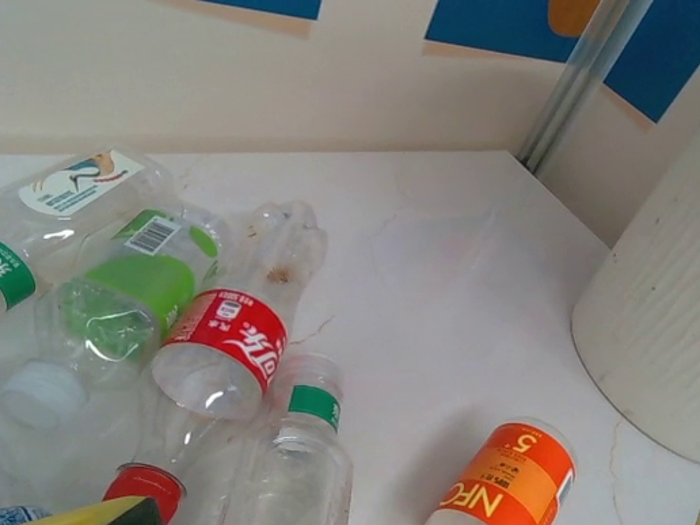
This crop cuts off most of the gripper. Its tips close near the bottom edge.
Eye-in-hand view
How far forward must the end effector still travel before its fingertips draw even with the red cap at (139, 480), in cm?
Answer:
10.9
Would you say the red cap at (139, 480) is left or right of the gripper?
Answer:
left
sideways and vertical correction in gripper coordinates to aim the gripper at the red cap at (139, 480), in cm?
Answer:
left: 12.5; down: 9.0
